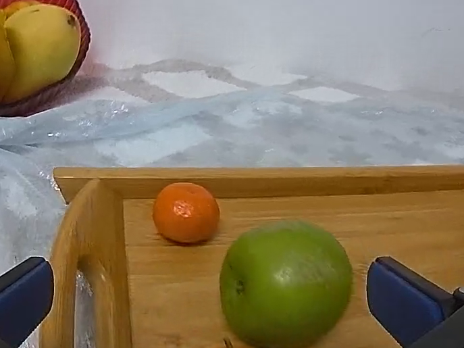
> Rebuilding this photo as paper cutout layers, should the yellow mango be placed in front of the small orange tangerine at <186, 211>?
no
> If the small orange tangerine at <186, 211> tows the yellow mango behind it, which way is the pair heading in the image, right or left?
right
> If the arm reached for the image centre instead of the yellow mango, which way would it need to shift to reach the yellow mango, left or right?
left
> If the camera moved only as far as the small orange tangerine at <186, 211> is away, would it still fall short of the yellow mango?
yes
